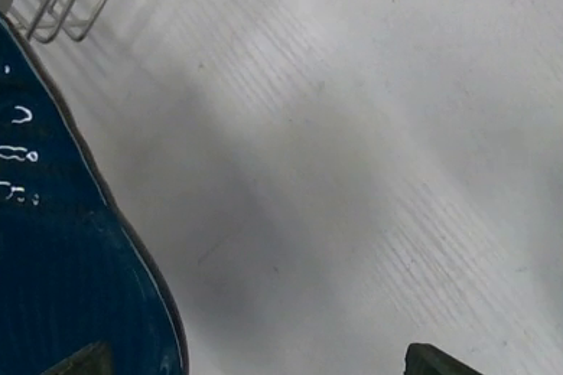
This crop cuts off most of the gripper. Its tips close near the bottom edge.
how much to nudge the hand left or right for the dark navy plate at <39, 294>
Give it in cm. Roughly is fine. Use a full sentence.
Measured sideways from the fingers, the position of the dark navy plate at <39, 294> is 9 cm to the left.
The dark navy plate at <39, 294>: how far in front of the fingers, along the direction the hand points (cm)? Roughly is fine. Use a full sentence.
The fingertips would draw even with the dark navy plate at <39, 294> after a forward move of 7 cm.
